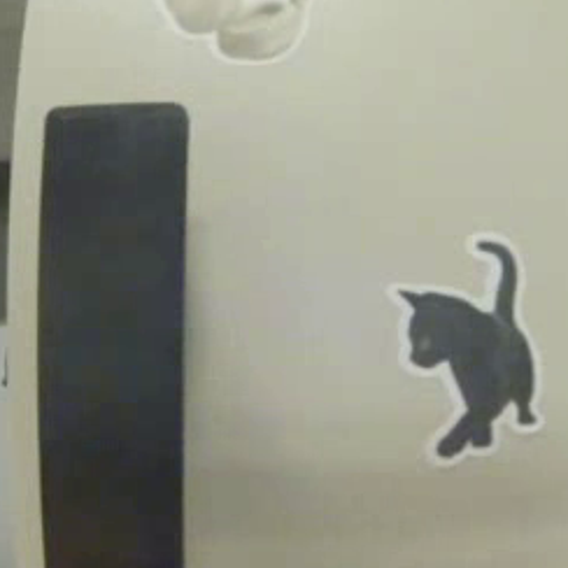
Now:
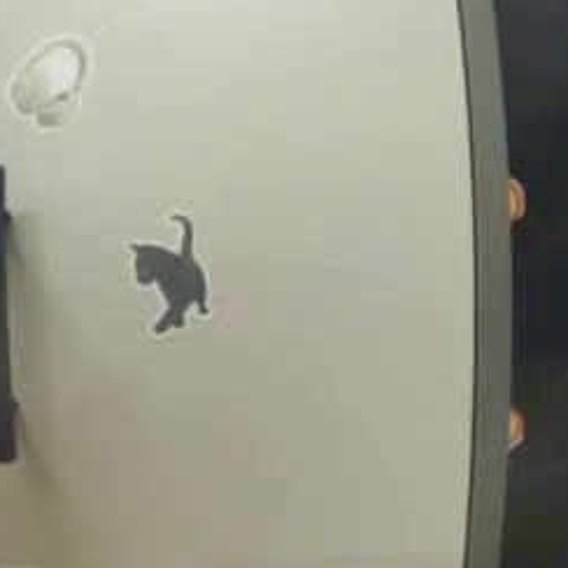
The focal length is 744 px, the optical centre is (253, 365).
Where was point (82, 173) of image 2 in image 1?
[314, 130]
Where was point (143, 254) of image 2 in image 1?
[422, 300]
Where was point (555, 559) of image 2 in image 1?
out of view
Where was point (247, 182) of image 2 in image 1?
out of view
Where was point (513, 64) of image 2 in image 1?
out of view
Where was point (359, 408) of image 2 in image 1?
out of view
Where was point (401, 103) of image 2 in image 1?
out of view
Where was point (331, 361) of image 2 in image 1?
out of view
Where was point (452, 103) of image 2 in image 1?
out of view
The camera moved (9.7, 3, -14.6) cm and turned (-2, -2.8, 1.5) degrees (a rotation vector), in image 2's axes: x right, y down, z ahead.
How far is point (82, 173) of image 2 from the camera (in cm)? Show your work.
Same point in image 1: (314, 130)
Lens distortion: too large to triangulate
Depth by eye ≈ 31.8 cm
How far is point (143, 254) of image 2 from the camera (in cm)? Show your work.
Same point in image 1: (422, 300)
Lens distortion: too large to triangulate
Depth by eye ≈ 32.0 cm
